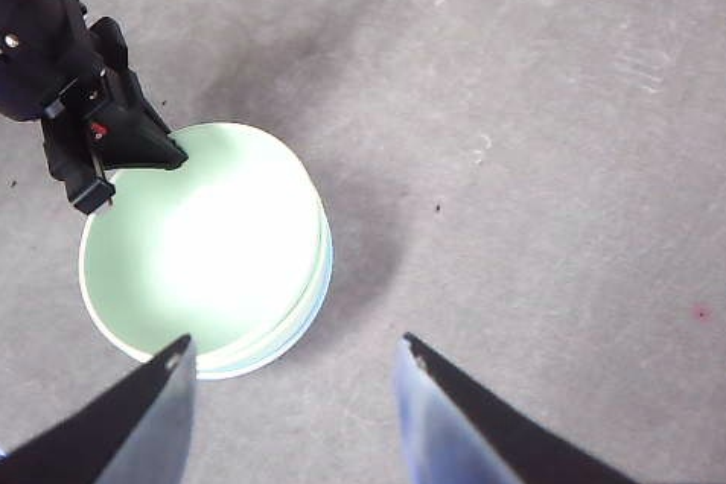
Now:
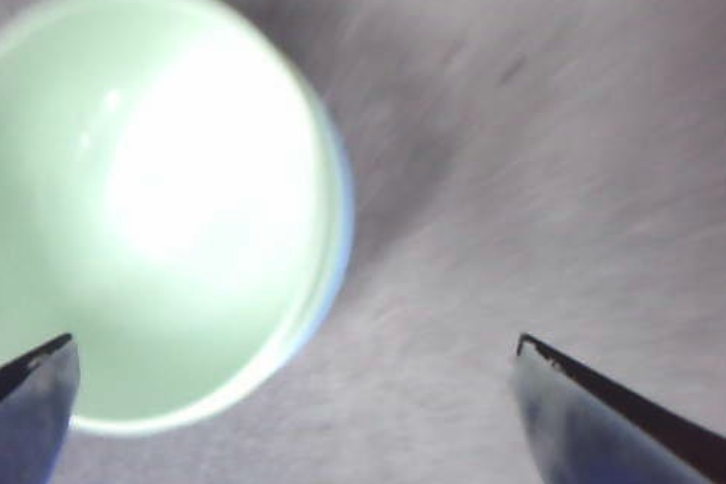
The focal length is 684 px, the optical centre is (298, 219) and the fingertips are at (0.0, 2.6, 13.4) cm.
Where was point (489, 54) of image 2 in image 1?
[423, 198]
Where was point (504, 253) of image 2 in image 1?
[424, 319]
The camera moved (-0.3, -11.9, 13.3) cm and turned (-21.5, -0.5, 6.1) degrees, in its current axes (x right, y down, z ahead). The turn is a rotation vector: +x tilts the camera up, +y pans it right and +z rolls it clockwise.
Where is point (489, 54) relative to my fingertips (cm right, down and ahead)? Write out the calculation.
Match in image 1: (423, 198)
Lens distortion: small
With the camera's turn undone = (423, 198) rotated by (21.5, 0.5, -6.1) degrees = (423, -90)
Disparity in y = -90 - 54 = -144 px
Pixels from centre = -90 - 219 = -309 px
Depth = (focal length * move down - pixels from centre * move ahead) / disparity = (684 * (-11.9) - (-309) * 13.3) / (-144) = (-8139.6 - (-4109.7)) / (-144) = -4029.9 / (-144) = 28.0 cm
Right of the camera = (x - centre x) * depth / focal length = (489 - 298) * 28.0 / 684 = 7.8 cm
Down from the camera = (y - centre y) * depth / focal length = (54 - 219) * 28.0 / 684 = -6.8 cm
From the fingertips = (right, down, depth) - fingertips = (7.8, -6.8, 28.0) - (0.0, 2.6, 13.4) = (7.8, -9.4, 14.6) cm
Between the fingers? no
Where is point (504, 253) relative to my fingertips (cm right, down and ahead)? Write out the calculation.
Match in image 1: (424, 319)
Lens distortion: small
With the camera's turn undone = (424, 319) rotated by (21.5, 0.5, -6.1) degrees = (429, 44)
Disparity in y = 44 - 253 = -209 px
Pixels from centre = 44 - 219 = -175 px
Depth = (focal length * move down - pixels from centre * move ahead) / disparity = (684 * (-11.9) - (-175) * 13.3) / (-209) = (-8139.6 - (-2327.5)) / (-209) = -5812.1 / (-209) = 27.8 cm
Right of the camera = (x - centre x) * depth / focal length = (504 - 298) * 27.8 / 684 = 8.4 cm
Down from the camera = (y - centre y) * depth / focal length = (253 - 219) * 27.8 / 684 = 1.4 cm
From the fingertips = (right, down, depth) - fingertips = (8.4, 1.4, 27.8) - (0.0, 2.6, 13.4) = (8.4, -1.2, 14.4) cm
Between the fingers? no
